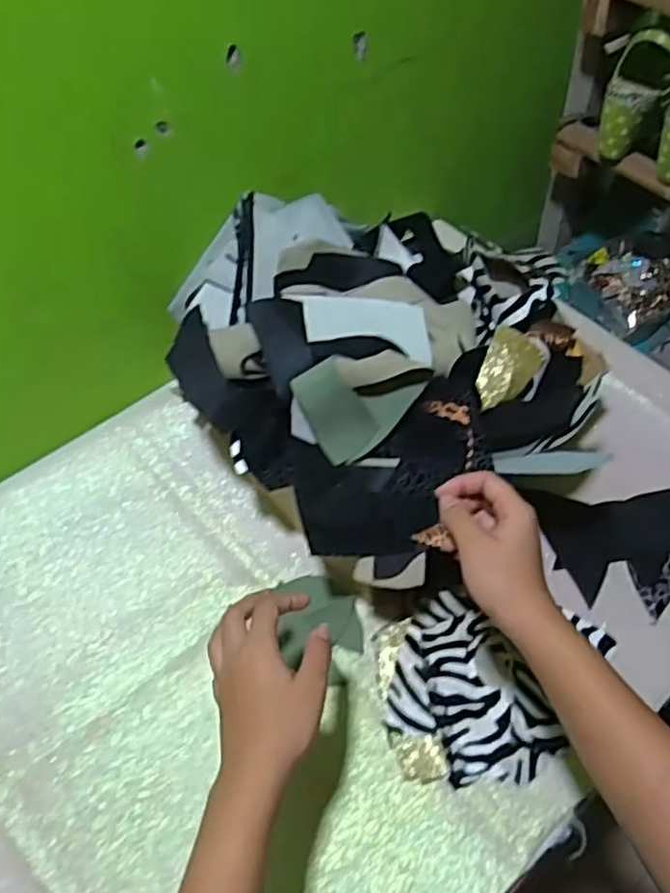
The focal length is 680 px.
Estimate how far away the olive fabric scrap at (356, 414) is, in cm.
58.6
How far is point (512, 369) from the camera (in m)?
0.626
